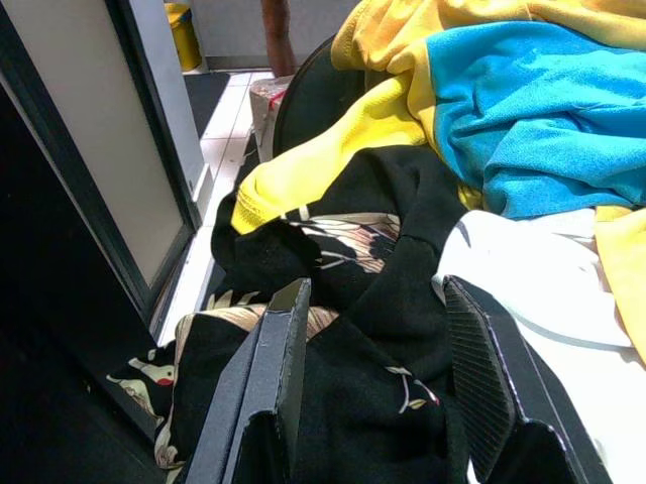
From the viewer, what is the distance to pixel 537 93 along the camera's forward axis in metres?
0.213

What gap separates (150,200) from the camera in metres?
0.921

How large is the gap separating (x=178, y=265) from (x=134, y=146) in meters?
0.284

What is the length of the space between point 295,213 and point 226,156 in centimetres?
114.0

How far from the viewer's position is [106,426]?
14.93 inches

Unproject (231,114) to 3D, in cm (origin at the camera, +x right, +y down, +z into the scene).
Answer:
(-34.6, -44.0, 146.8)

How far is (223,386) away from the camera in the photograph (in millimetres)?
73

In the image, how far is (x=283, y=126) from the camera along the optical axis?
407 mm

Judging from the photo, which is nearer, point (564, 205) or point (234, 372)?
point (234, 372)

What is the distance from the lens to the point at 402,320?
0.159 metres

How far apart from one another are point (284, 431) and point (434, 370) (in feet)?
0.316

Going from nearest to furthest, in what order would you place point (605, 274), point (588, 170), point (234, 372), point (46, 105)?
1. point (234, 372)
2. point (605, 274)
3. point (588, 170)
4. point (46, 105)

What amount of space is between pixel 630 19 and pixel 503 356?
9.61 inches

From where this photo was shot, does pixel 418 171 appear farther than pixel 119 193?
No

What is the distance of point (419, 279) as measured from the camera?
0.166m

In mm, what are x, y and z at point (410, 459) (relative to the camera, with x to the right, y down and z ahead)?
(27, 73, 135)

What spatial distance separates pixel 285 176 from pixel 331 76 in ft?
0.716

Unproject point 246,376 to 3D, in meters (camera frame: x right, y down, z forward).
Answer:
(-0.015, 0.025, 0.074)

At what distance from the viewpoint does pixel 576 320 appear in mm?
149

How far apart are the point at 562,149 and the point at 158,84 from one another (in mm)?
930

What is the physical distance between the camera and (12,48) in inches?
22.61

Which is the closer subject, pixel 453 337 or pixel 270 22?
pixel 453 337

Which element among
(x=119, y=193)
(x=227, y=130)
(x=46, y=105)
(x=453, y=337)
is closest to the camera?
(x=453, y=337)
